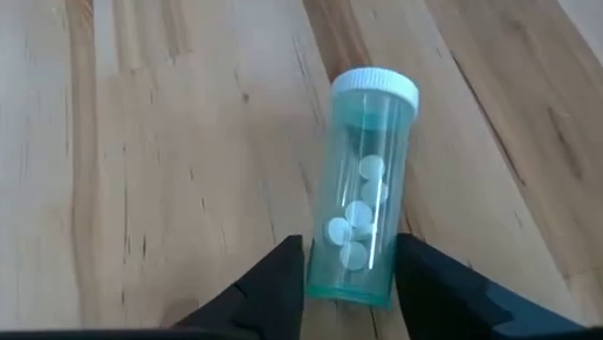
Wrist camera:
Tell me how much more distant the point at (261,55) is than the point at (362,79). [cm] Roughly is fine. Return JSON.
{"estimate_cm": 4}

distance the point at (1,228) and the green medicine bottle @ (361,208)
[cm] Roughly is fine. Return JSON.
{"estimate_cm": 13}

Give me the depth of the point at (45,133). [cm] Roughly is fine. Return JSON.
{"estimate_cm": 15}

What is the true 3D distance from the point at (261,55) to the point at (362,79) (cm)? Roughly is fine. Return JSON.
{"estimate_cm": 6}

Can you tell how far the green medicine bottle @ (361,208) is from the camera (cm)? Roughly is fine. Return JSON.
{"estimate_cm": 10}

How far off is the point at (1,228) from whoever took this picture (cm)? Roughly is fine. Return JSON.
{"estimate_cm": 13}

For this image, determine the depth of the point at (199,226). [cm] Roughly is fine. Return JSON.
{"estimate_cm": 12}

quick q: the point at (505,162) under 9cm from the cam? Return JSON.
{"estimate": false}

